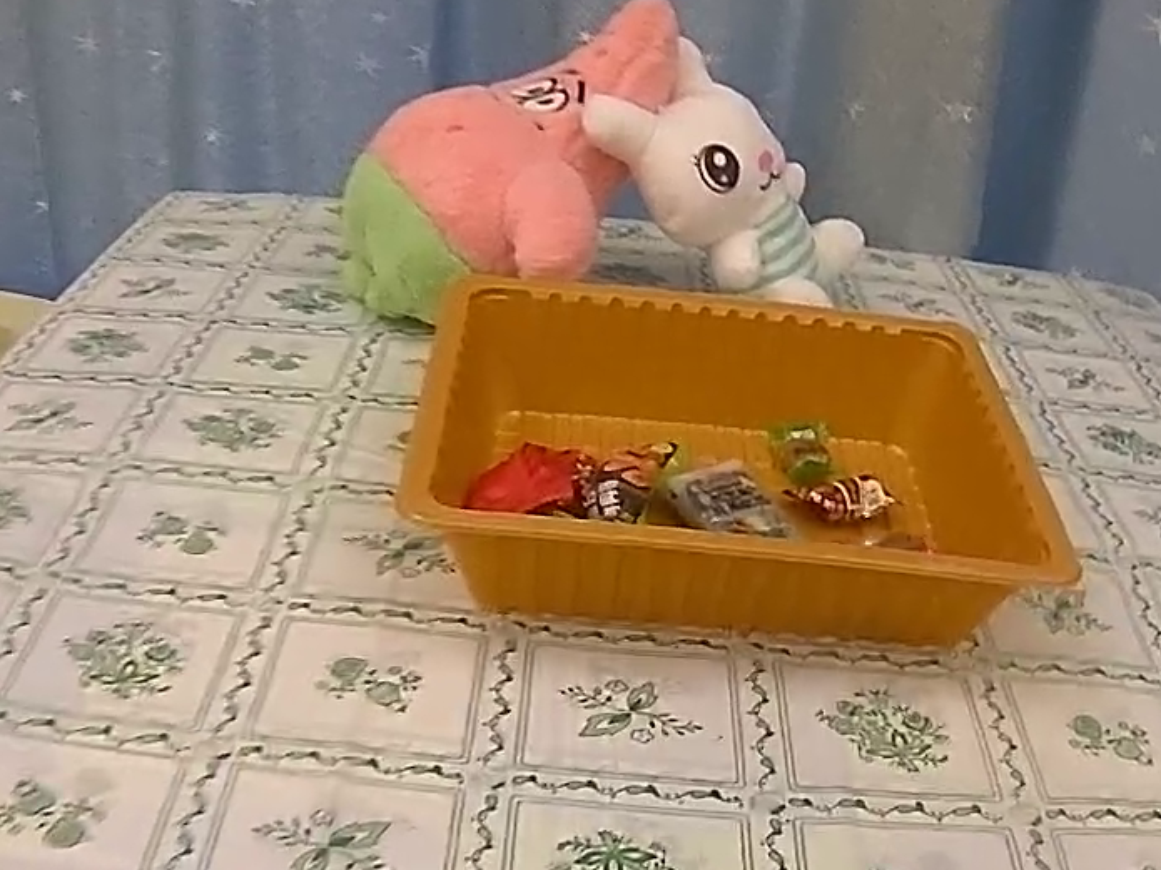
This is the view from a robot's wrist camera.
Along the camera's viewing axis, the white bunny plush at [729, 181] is 69.4 cm out.
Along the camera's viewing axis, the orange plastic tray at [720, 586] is 49.6 cm out.
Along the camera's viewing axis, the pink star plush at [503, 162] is 66.7 cm out.
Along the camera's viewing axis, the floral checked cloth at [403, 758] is 45.2 cm out.
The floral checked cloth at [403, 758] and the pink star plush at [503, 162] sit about 37.4 cm from each other.
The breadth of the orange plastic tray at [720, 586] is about 27.5 cm.
